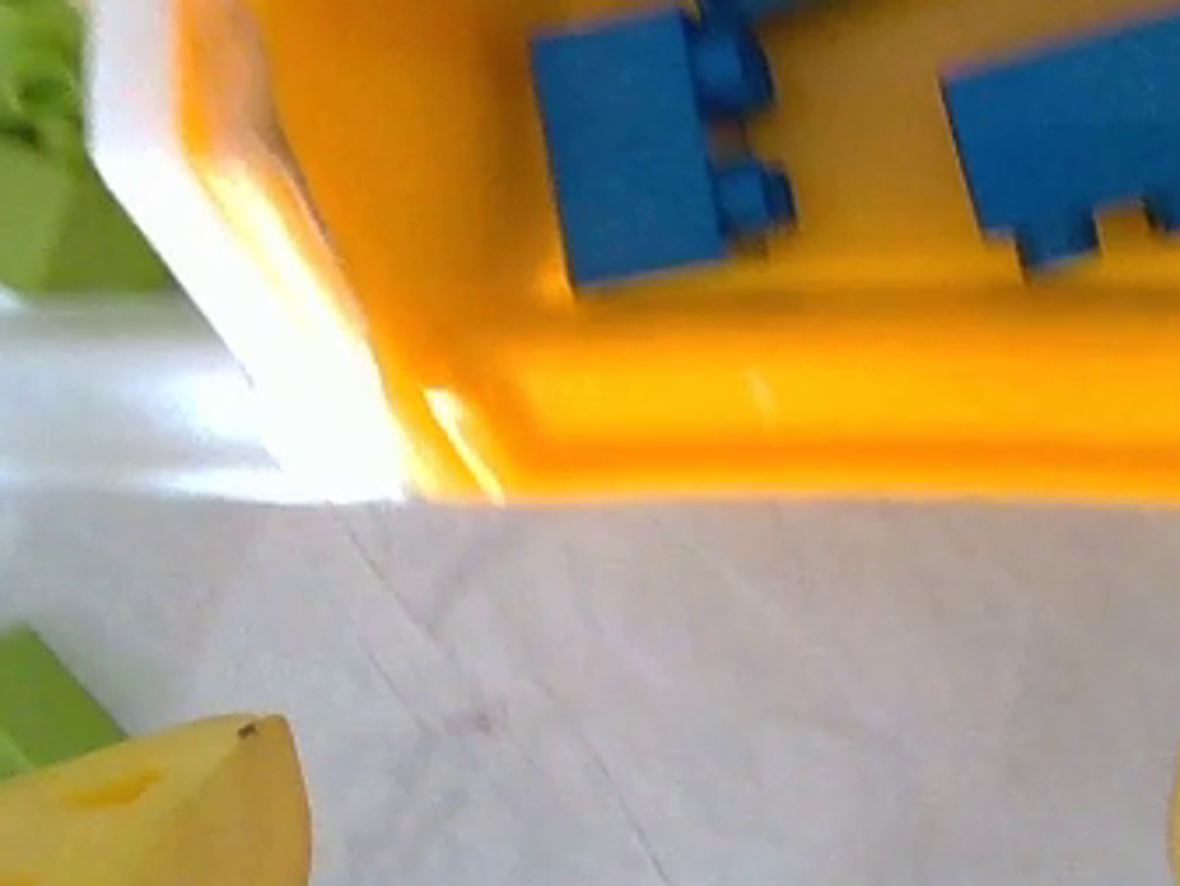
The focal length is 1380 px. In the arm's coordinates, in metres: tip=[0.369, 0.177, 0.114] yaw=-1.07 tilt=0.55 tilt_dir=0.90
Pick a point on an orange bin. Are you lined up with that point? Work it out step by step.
Orange bin: pixel (905, 404)
Where the gripper would land: (896, 549)
Error right in the picture ≈ 0.006 m
Error up in the picture ≈ 0.022 m
Picture right, in the arm's axes = (cos(yaw), sin(yaw)) = (cos(-1.07), sin(-1.07)) = (0.480, -0.877)
Picture up, in the arm's axes = (-sin(yaw), cos(yaw)) = (0.877, 0.480)
Move = error right × picture right + error up × picture up = 0.006 × (0.480, -0.877) + 0.022 × (0.877, 0.480) = (0.022, 0.005) m
New position = tip + move = (0.369, 0.177) + (0.022, 0.005) = (0.391, 0.182) m
Distance to move = √(0.022² + 0.005²) = 0.023 m
Lined up (within 0.02 m)? 0.023 ≥ 0.02, so no
